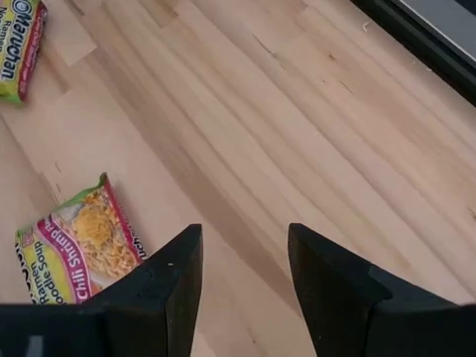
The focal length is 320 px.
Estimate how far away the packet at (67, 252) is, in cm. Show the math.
True span: about 10.0 cm
Endpoints: (25, 279), (125, 217)
Span in the image = sqrt((125 - 25)^2 + (279 - 217)^2) = 118 px
Distance = focal length * true span / span in the image = 320 * 10.0 / 118 = 27.1 cm
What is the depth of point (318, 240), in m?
0.089
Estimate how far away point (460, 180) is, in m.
0.301
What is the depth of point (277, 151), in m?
0.324
